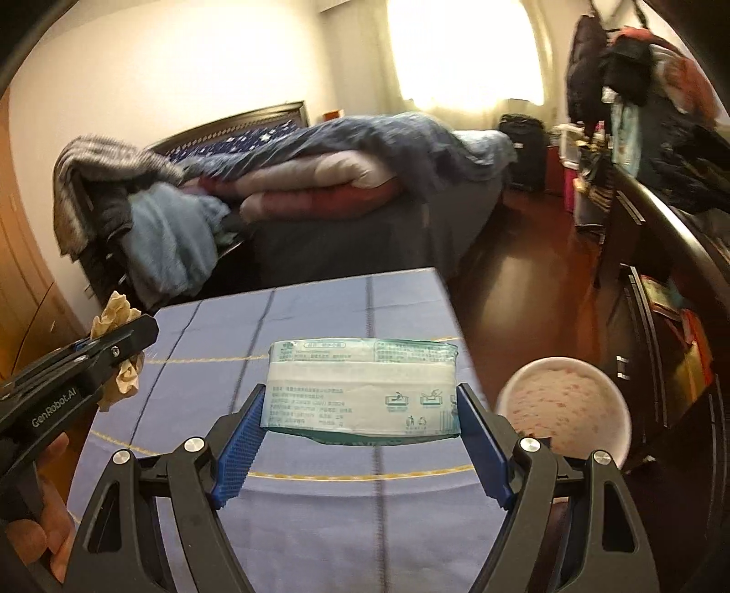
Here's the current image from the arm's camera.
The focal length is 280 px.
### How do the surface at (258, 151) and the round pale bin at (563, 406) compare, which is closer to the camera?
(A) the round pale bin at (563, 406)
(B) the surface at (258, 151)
A

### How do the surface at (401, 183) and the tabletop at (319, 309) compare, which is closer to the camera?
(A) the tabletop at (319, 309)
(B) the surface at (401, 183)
A

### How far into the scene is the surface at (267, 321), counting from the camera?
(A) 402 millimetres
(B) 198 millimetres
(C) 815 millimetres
A

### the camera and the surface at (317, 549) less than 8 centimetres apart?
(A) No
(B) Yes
A

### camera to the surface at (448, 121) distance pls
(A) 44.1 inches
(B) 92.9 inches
B

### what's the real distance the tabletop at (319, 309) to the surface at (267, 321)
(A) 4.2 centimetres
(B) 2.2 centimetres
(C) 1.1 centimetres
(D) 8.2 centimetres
D

